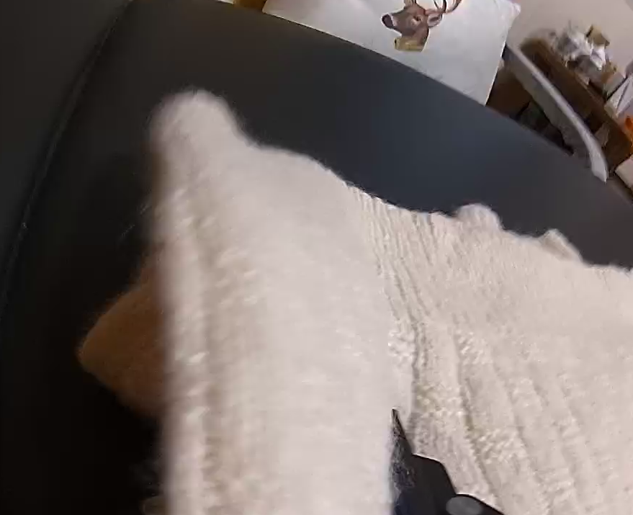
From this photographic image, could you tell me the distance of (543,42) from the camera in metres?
1.301

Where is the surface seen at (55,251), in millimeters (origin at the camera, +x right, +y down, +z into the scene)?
(-100, -5, 151)

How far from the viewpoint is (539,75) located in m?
0.851

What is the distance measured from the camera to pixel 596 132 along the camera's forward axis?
1214 mm

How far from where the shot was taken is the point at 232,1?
68.7 centimetres

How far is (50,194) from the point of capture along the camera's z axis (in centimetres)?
16.4

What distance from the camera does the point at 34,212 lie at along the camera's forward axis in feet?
0.512

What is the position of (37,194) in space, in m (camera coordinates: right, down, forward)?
(-0.117, -0.030, 0.161)

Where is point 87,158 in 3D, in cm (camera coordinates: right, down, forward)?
(-10.5, -4.8, 18.4)

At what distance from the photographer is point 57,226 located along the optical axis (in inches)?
6.18

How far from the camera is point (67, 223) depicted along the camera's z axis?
160mm

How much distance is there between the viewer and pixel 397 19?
2.394 ft
